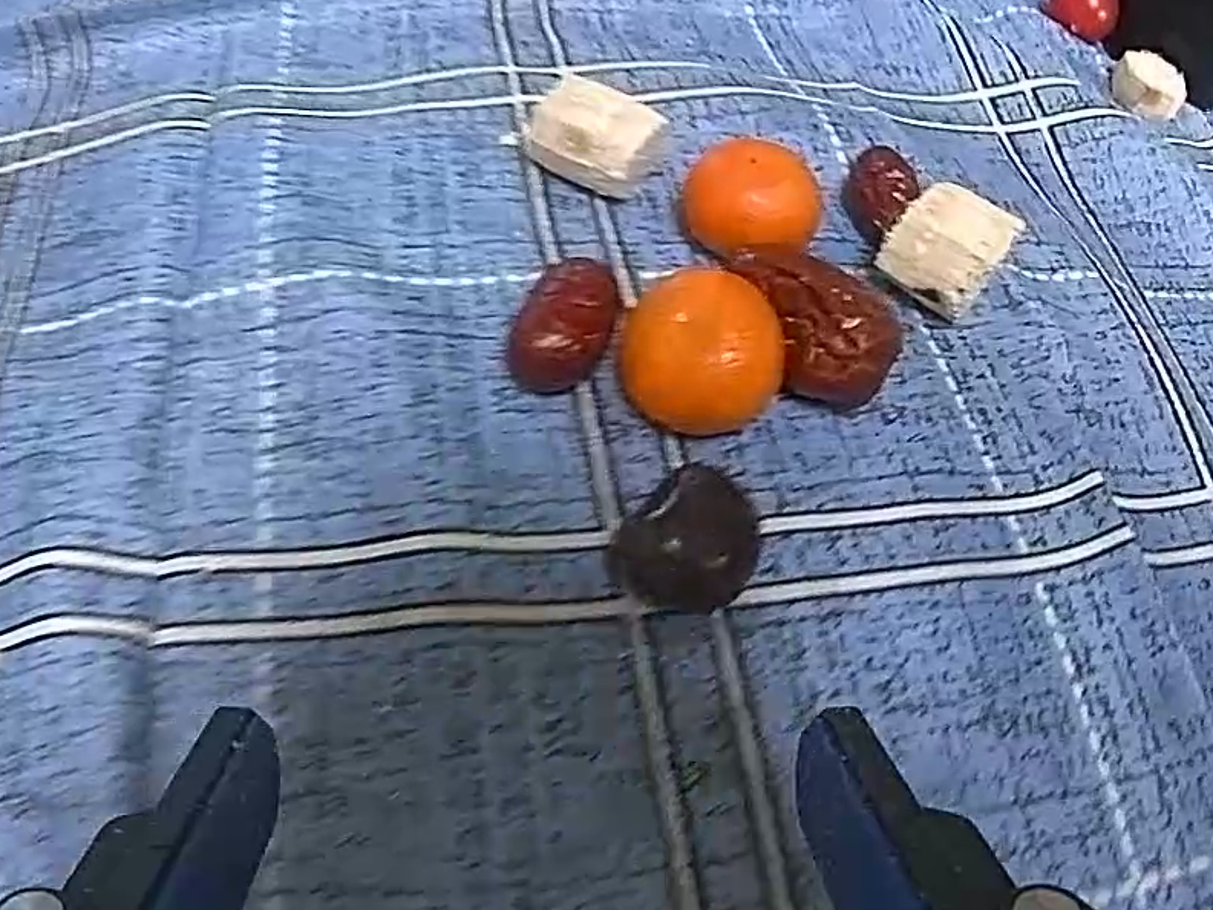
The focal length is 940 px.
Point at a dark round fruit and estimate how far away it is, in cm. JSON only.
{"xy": [683, 541], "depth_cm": 16.1}
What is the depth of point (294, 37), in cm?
27.1
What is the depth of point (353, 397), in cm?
19.5
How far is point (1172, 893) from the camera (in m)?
0.138
